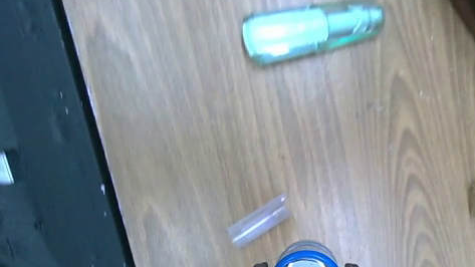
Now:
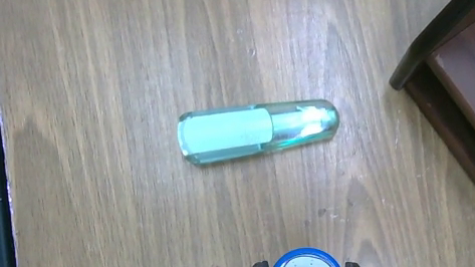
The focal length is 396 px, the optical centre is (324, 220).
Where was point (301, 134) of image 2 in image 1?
[352, 33]
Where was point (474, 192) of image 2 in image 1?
out of view
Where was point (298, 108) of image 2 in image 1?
[350, 9]
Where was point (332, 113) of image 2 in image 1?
[379, 13]
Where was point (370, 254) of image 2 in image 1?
[410, 140]
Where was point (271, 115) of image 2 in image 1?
[327, 16]
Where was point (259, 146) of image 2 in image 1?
[316, 45]
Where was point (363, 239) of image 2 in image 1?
[404, 127]
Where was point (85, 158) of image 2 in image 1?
[156, 61]
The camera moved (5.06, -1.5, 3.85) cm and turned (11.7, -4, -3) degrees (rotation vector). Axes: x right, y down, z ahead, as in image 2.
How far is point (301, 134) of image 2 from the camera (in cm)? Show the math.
In image 1: (352, 33)
Lens distortion: small
Corrected for the turn = (352, 33) rotated by (-11.7, 4, 3) degrees = (384, 126)
Disparity in x = 384 − 301 = 83 px
Pixels from centre = 384 − 324 = 60 px
Depth = (focal length × move right − pixels from centre × move ahead) ÷ disparity = (396 × 5.06 − 60 × 3.85) ÷ 83 = (2003.76 − 231) ÷ 83 = 1772.76 ÷ 83 = 21.4 cm
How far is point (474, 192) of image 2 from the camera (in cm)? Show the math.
In image 1: out of view, so can't triangulate
Estimated depth ≈ 22.9 cm
